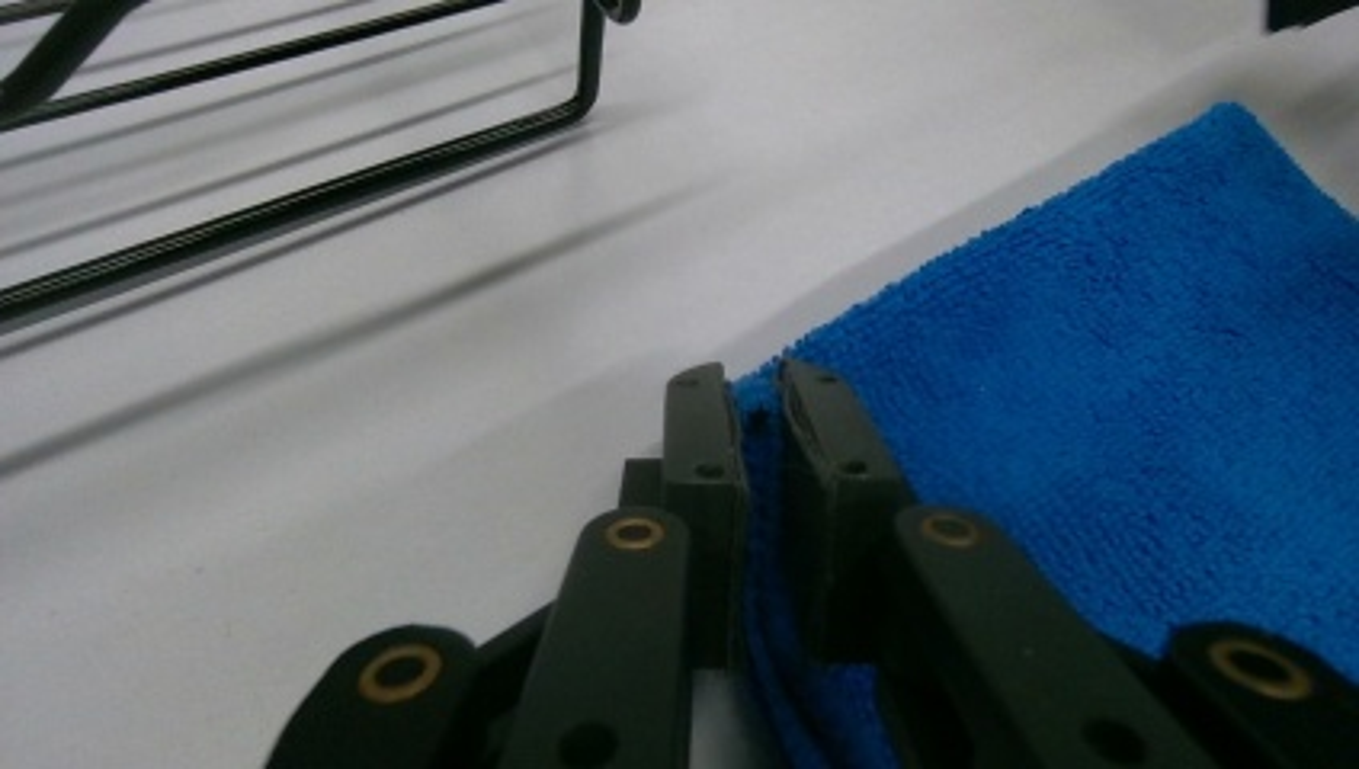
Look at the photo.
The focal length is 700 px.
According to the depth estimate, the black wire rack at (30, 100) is 67 mm from the camera.
